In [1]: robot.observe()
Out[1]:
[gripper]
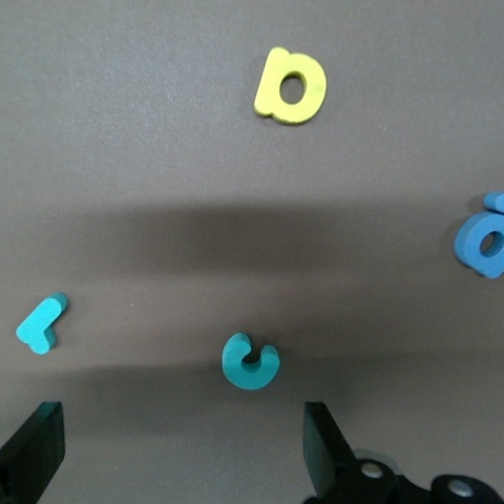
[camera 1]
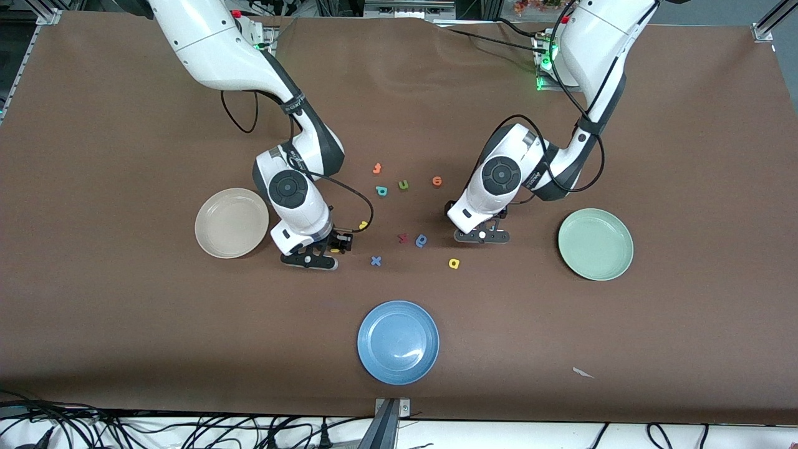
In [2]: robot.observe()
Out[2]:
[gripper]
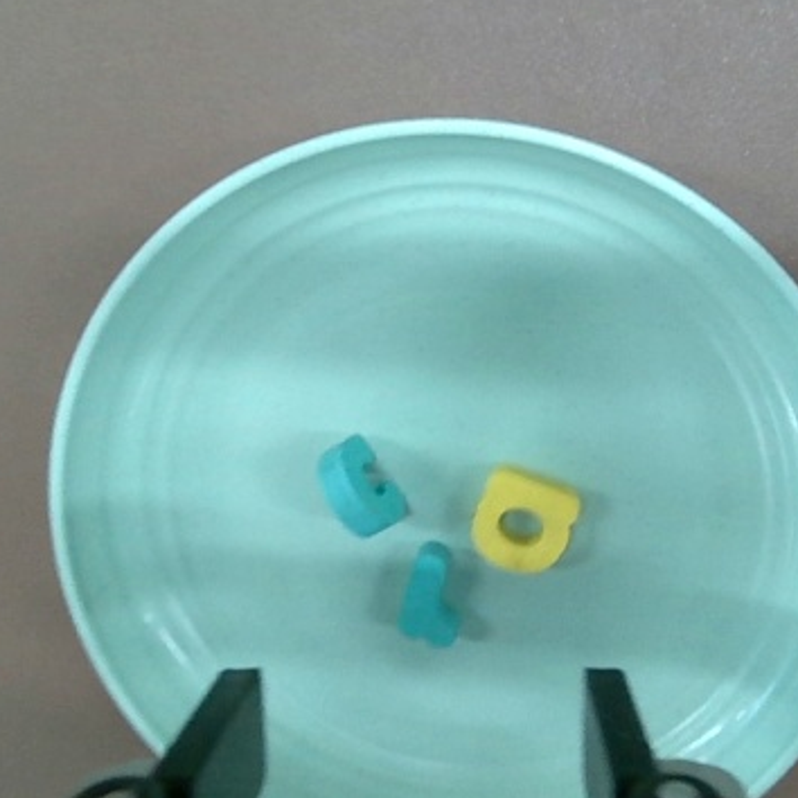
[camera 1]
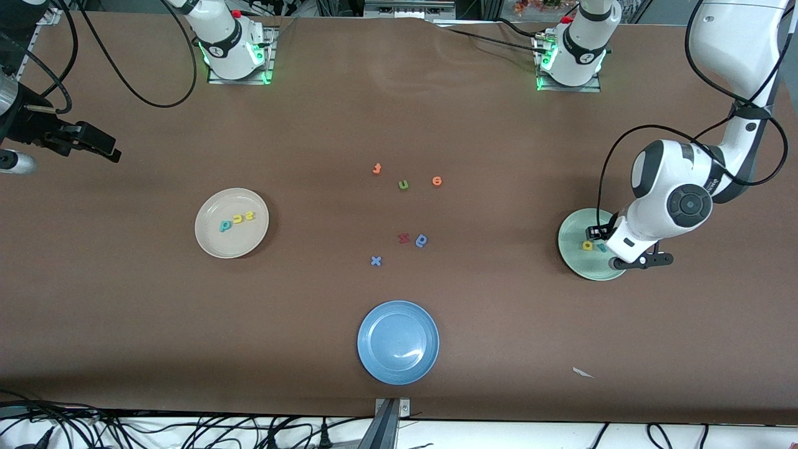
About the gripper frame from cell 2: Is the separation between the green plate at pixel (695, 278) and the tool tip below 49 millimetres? No
